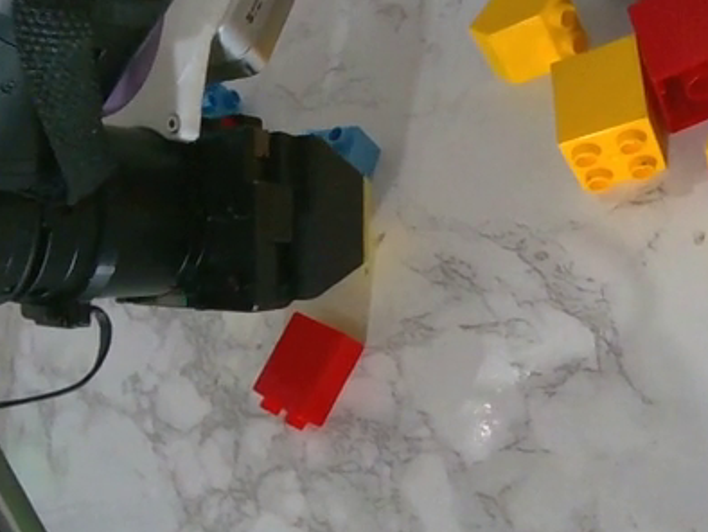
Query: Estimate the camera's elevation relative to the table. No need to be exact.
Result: The lens's height over the table is 9 in.
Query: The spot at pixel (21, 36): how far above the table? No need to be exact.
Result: The spot at pixel (21, 36) is 7 in above the table.
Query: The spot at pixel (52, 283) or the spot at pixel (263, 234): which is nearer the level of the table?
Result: Of the spot at pixel (52, 283) and the spot at pixel (263, 234), the spot at pixel (263, 234) is lower.
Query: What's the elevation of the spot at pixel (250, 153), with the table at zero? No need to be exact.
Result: The spot at pixel (250, 153) is 4 in above the table.
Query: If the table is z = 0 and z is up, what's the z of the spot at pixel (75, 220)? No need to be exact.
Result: The spot at pixel (75, 220) is 5 in above the table.
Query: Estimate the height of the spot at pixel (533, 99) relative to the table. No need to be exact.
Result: Relative to the table, the height of the spot at pixel (533, 99) is 0 in.
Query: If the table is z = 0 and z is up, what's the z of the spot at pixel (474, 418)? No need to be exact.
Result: Relative to the table, the height of the spot at pixel (474, 418) is 0 in.
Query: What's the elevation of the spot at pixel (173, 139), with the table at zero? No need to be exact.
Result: Measured up from the table, the spot at pixel (173, 139) is at 4 in.
